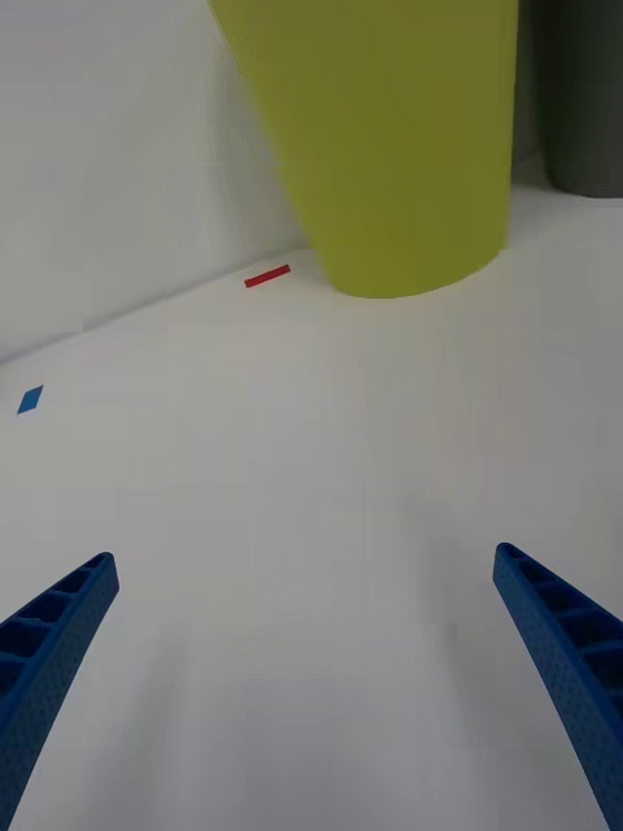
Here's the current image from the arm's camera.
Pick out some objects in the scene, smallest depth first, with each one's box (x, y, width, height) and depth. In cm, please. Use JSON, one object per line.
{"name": "yellow cup", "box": [212, 0, 305, 297], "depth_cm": 30.7}
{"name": "dark gray cup", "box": [531, 0, 92, 197], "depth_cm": 35.7}

